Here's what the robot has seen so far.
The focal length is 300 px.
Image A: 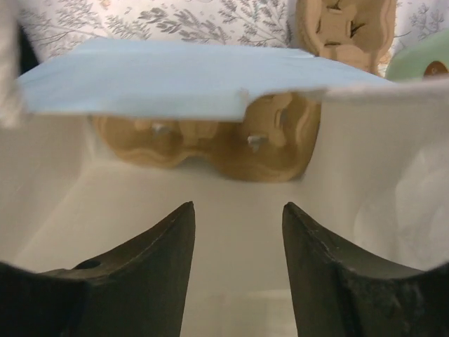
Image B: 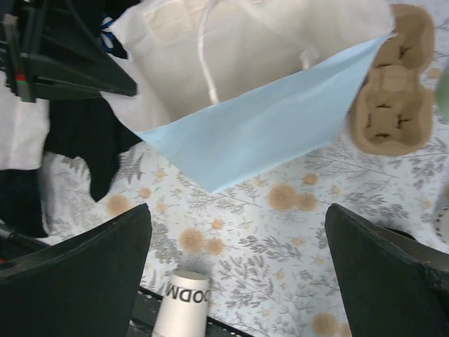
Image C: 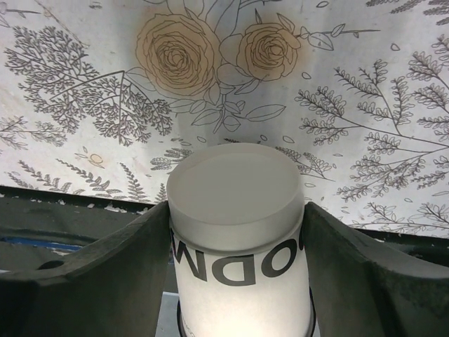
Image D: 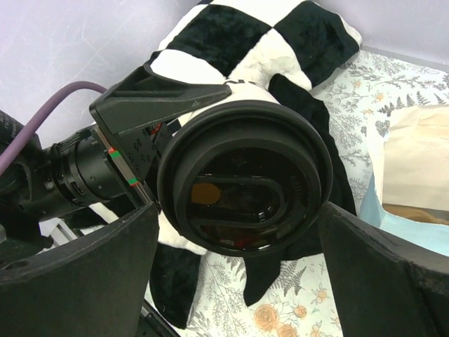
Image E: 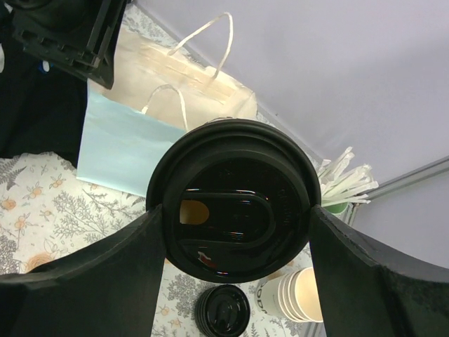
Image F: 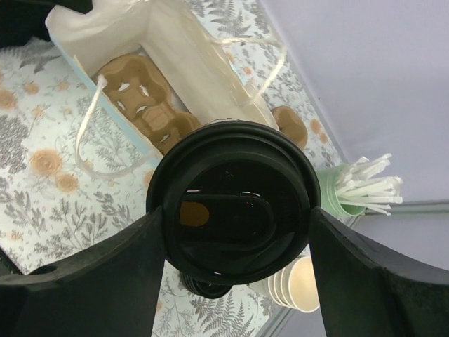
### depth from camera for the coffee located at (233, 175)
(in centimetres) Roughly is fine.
approximately 14 centimetres

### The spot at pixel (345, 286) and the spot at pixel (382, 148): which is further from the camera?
the spot at pixel (382, 148)

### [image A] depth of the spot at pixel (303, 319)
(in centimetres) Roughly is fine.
approximately 10 centimetres

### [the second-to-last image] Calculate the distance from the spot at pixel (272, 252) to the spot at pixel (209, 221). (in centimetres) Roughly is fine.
approximately 4 centimetres

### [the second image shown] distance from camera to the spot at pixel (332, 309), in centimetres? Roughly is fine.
approximately 49 centimetres

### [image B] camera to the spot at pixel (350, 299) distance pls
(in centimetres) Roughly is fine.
approximately 11 centimetres

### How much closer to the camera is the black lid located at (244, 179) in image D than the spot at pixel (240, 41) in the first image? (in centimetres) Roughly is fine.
23 centimetres

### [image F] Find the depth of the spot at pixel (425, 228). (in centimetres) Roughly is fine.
approximately 70 centimetres

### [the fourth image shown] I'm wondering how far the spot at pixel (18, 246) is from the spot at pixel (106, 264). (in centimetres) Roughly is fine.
approximately 21 centimetres

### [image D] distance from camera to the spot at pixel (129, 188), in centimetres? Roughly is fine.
approximately 22 centimetres

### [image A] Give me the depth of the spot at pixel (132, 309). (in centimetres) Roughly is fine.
approximately 7 centimetres

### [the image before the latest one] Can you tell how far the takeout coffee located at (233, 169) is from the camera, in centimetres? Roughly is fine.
approximately 14 centimetres

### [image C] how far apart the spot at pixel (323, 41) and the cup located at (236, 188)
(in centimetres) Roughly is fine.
approximately 7 centimetres

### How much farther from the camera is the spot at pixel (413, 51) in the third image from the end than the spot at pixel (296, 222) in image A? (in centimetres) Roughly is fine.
51 centimetres

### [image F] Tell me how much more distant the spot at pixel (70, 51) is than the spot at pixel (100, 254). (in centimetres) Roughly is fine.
approximately 22 centimetres

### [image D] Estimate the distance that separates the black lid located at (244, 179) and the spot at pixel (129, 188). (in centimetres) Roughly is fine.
approximately 11 centimetres

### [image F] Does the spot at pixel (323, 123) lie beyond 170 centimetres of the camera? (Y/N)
N

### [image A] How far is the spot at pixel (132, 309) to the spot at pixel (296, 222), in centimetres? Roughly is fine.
approximately 7 centimetres

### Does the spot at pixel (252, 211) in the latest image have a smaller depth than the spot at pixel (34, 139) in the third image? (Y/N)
Y

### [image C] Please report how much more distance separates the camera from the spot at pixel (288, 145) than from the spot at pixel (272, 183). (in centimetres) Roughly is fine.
approximately 3 centimetres

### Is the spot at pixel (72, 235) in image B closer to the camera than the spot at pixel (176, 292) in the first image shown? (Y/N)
N

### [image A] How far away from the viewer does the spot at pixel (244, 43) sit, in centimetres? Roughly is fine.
approximately 38 centimetres

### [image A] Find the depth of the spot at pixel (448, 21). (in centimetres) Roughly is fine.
approximately 41 centimetres

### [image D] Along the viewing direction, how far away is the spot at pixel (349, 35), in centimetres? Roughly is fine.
approximately 63 centimetres

